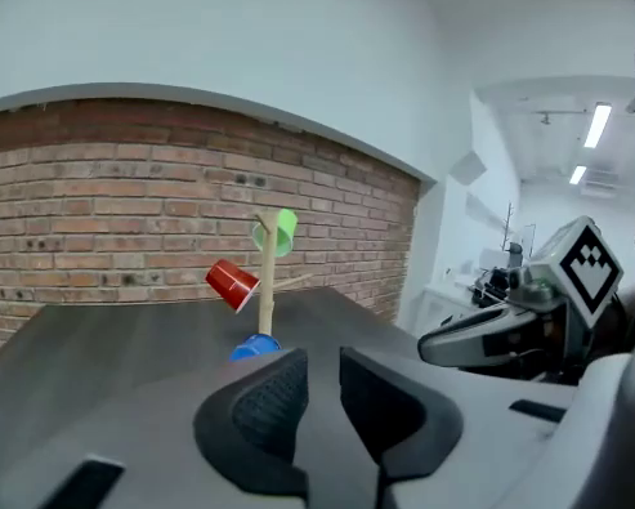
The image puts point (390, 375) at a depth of 0.072 meters.
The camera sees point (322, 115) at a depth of 0.626 meters.
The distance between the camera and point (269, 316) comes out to 0.331 meters.
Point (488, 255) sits 1.927 meters from the camera.
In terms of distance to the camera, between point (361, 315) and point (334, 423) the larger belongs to point (361, 315).
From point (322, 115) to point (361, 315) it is 0.759 meters.
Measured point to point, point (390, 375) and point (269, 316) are 0.289 meters apart.
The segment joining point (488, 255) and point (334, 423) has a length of 2.648 meters.
